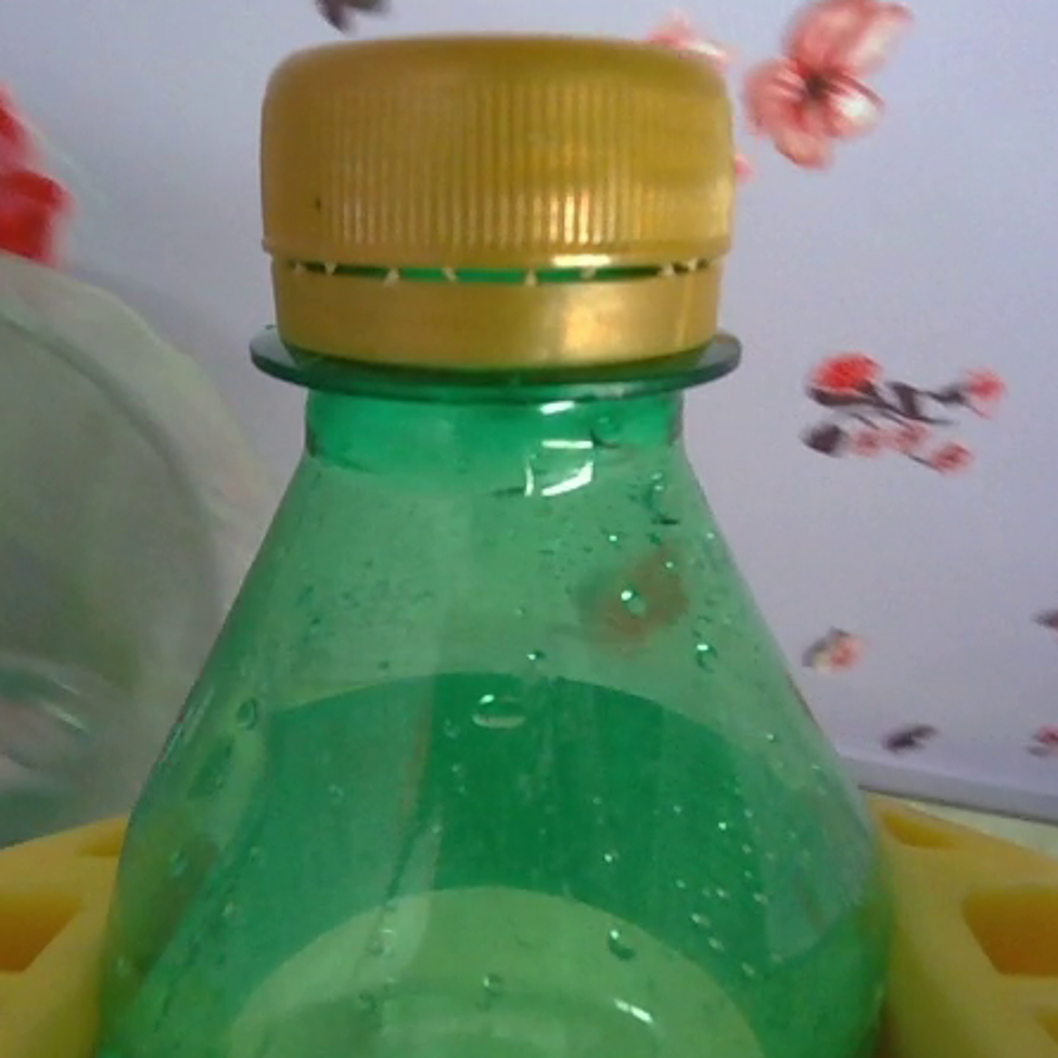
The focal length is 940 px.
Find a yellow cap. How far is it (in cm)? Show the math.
Pixel: (485, 200)
Edge pixels: (498, 39), (498, 366)
Size in pixels = 366 − 39 = 327 px
Actual size ≈ 2.0 cm
Distance from the camera = focal length × actual size ÷ size in pixels = 940 × 2.0 ÷ 327 = 5.7 cm
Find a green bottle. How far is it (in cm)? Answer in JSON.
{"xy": [496, 798], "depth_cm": 5.8}
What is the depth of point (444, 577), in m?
0.062
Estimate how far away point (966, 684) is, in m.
0.683
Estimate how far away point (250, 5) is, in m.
0.349
